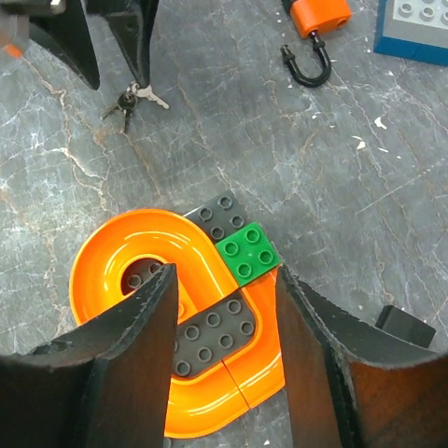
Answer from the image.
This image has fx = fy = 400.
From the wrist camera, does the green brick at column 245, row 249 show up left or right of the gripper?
right
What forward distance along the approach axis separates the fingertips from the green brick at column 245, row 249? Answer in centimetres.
6.9
